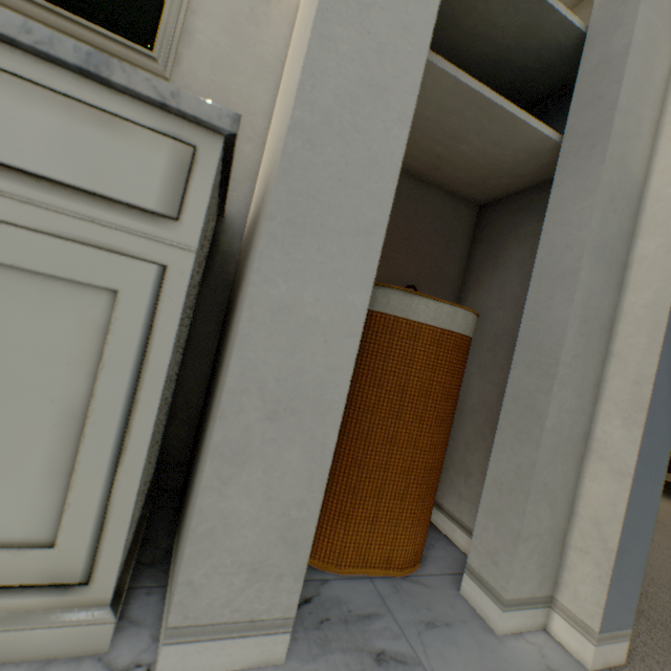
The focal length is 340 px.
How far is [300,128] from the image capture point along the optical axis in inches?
20.1

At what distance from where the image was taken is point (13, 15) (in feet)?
1.38

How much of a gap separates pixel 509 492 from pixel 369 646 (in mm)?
433

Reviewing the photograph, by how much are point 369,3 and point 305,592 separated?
1.11m

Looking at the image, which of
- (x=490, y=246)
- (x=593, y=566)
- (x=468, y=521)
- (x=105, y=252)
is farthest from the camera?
(x=490, y=246)

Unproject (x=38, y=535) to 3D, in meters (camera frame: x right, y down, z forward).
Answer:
(-0.43, 0.29, 0.49)

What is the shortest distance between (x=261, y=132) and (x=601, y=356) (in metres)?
1.11

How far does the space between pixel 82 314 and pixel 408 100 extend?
0.62 m

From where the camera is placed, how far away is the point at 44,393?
481 millimetres

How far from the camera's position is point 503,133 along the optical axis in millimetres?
906

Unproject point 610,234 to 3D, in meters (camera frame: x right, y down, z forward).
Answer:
(0.64, -0.23, 0.78)

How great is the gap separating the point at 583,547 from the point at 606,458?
207 millimetres

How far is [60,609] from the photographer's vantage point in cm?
50

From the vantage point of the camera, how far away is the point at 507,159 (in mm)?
1009

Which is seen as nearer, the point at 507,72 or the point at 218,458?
the point at 218,458

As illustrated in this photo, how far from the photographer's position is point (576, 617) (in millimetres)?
737

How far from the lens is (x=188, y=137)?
516 millimetres

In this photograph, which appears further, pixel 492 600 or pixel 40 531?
pixel 492 600

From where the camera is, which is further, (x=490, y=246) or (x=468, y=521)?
(x=490, y=246)

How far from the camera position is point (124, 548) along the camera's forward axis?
53 centimetres

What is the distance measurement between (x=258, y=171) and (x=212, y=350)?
22.3 inches

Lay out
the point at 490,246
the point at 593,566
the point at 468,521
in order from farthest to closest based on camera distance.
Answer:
the point at 490,246 → the point at 468,521 → the point at 593,566

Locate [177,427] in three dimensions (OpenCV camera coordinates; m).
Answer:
(-0.47, 0.27, 1.00)
